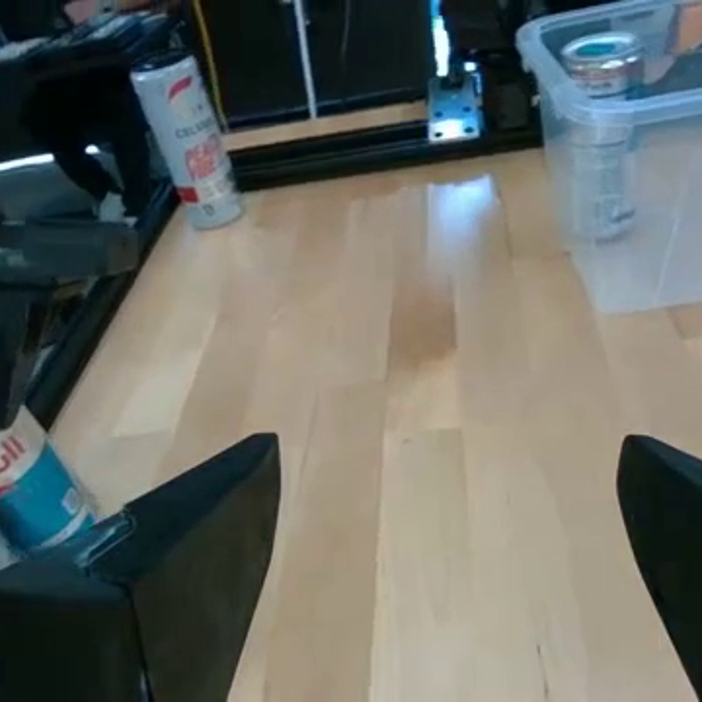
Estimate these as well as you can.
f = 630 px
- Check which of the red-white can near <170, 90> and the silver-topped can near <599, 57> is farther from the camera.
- Comparing the silver-topped can near <599, 57> and the red-white can near <170, 90>, the more distant object is the red-white can.
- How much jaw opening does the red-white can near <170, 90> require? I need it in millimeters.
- The width across the red-white can near <170, 90> works out to 56 mm.
